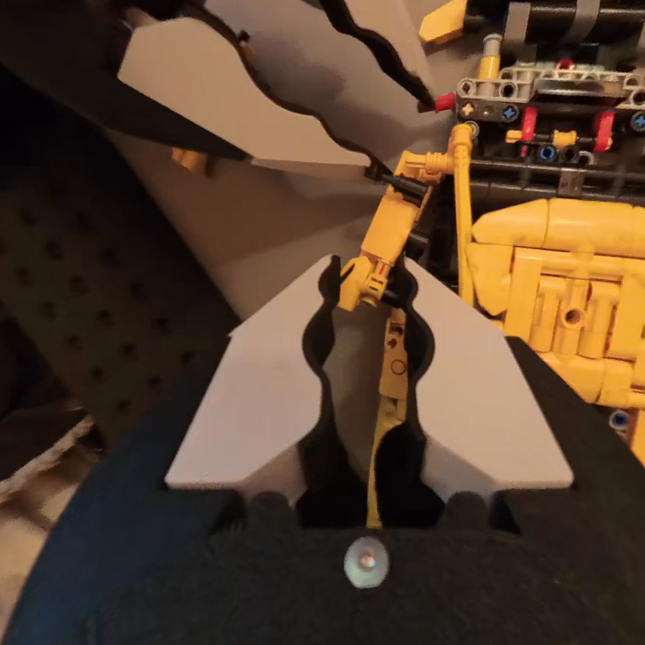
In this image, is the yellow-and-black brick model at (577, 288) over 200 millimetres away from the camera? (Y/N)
N
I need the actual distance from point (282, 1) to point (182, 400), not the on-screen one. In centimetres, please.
19.3 centimetres
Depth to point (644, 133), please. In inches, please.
4.8 inches
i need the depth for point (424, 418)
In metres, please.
0.072 metres
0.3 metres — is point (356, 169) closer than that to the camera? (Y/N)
Y
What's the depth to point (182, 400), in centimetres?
8.4 centimetres
